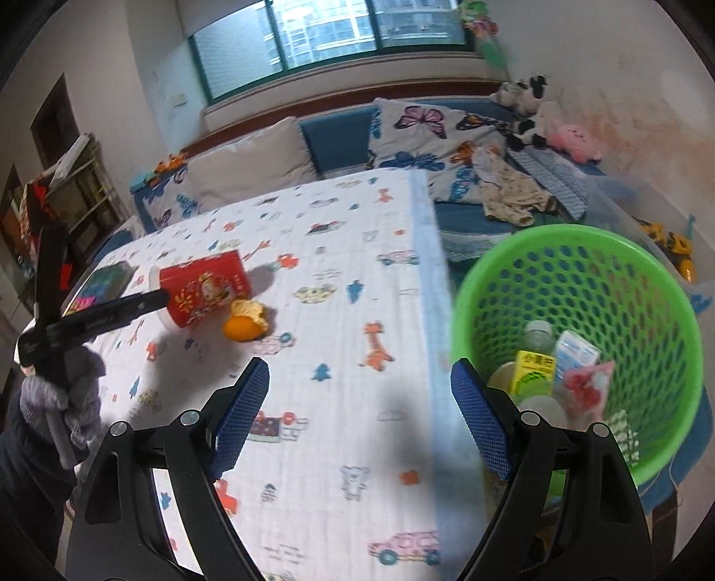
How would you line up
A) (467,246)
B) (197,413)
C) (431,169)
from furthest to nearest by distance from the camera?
(431,169), (467,246), (197,413)

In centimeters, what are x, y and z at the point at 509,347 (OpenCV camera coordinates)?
(21.4, 8.4, 34.7)

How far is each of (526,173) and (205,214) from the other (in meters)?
1.156

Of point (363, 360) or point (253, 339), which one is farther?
point (253, 339)

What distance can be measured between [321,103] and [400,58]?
2.316ft

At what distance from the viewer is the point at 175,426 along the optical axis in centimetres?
6.3

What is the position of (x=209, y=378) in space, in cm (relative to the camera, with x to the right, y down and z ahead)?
(-15.7, 9.4, 24.6)

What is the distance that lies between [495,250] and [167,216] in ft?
5.146

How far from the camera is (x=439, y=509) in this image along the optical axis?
132 millimetres

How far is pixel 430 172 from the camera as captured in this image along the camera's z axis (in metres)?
0.980

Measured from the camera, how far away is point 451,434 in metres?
0.170

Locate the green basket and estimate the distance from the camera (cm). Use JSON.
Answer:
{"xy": [581, 250], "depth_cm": 24.0}

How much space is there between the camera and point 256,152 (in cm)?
103.9

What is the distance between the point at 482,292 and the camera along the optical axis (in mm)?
238

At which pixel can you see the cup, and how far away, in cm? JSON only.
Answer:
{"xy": [201, 295], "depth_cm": 27.5}

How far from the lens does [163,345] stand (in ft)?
0.963

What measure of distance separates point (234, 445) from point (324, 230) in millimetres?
352

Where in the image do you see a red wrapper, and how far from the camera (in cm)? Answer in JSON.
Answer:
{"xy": [586, 385], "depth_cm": 22.6}

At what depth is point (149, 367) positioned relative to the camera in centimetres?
27.0

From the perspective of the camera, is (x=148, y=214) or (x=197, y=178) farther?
(x=148, y=214)
